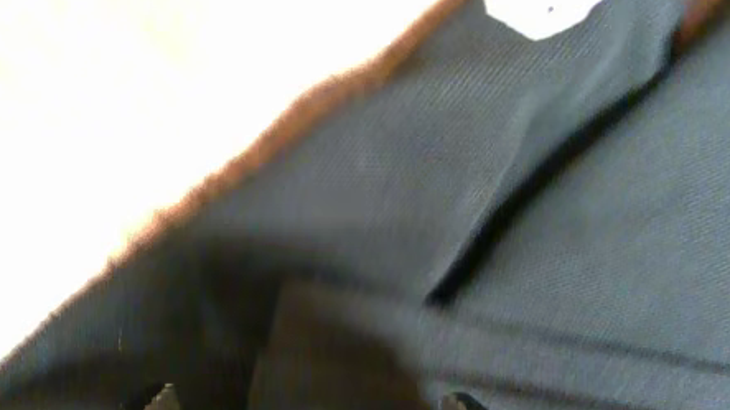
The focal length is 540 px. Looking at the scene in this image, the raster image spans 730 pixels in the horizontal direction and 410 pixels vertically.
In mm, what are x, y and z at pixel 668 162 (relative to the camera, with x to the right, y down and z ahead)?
(63, -9, 119)

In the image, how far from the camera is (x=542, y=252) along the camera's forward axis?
117mm

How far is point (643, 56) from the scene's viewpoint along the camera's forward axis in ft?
0.38

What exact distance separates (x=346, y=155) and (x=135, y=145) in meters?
0.04

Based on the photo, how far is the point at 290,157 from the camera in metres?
0.10

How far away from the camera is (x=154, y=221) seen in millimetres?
105

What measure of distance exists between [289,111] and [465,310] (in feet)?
0.18

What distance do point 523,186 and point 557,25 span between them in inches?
1.29

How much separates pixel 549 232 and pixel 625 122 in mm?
28

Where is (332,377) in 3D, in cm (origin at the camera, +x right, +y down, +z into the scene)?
(-0.7, 3.5, 10.6)

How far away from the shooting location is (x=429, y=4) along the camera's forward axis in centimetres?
11.5

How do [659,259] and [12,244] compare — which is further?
[659,259]

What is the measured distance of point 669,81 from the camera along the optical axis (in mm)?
119

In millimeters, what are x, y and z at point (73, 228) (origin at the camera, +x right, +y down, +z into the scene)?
(-58, 5, 101)

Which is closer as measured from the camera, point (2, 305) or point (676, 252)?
point (2, 305)

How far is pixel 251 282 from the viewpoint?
0.10 metres

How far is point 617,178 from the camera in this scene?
11.7 centimetres

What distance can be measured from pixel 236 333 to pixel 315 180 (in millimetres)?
36

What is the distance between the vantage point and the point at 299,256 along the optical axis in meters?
0.10

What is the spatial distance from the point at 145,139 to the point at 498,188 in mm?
72
